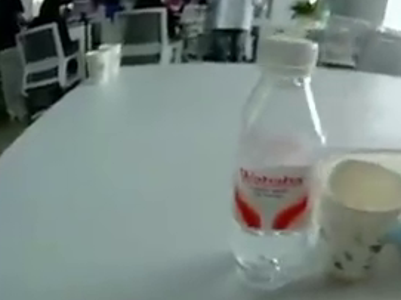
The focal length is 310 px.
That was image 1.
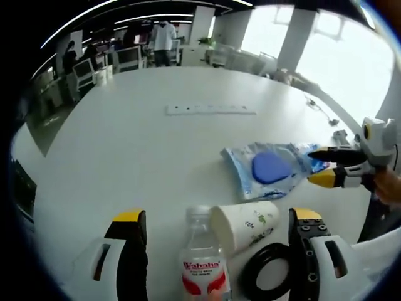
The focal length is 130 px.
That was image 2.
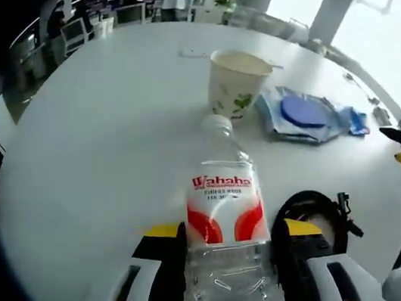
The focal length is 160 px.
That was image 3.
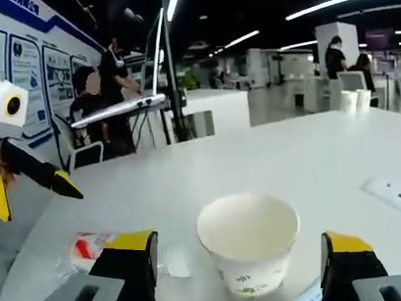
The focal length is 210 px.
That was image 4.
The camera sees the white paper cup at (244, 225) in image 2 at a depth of 0.13 metres.
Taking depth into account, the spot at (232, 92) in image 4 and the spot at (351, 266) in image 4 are 2.10 metres apart.
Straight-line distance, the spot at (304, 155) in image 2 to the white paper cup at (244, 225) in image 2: 0.28 metres.
